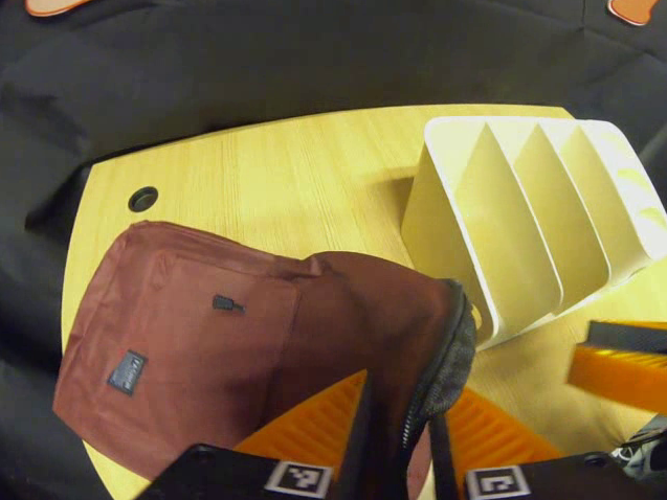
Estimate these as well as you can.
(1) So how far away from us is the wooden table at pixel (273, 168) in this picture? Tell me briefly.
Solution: I'd estimate 55.0 cm.
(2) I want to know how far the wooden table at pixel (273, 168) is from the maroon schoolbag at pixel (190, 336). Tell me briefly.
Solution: 34.0 cm or so.
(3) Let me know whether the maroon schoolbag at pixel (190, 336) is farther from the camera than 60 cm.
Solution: no
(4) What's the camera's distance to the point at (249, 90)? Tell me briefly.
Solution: Close to 48.7 cm.
